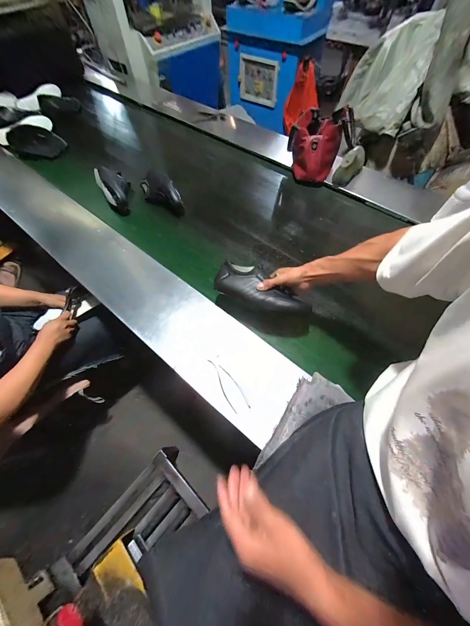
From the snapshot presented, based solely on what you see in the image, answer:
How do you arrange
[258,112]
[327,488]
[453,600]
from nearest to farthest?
[453,600]
[327,488]
[258,112]

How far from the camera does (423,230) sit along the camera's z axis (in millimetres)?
347

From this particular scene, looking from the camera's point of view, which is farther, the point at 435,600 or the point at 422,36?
the point at 422,36

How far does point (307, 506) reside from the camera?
36.7 cm

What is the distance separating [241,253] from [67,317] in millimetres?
650

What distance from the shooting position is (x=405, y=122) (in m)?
1.081

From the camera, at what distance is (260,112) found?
2101mm

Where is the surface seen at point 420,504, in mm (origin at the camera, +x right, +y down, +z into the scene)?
(225, 233, 286)

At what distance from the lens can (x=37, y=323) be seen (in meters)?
0.889

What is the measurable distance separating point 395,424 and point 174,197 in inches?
37.94

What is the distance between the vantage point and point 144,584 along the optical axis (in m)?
0.674

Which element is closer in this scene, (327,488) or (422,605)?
(422,605)

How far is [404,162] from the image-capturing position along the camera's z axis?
45.53 inches

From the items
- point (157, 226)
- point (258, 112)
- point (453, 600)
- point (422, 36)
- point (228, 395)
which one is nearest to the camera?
point (453, 600)

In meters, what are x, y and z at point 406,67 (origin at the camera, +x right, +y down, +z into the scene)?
(0.759, -1.089, 1.039)

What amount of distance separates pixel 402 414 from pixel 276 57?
245.9 centimetres

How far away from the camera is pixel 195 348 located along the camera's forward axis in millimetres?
657

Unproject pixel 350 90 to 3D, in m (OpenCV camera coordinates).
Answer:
(0.630, -1.220, 1.285)

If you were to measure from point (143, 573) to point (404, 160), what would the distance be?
1929 mm

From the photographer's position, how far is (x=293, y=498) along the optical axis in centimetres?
37.8

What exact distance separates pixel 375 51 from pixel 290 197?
933 mm

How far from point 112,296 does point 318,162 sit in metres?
0.992

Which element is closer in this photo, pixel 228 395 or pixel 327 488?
pixel 327 488
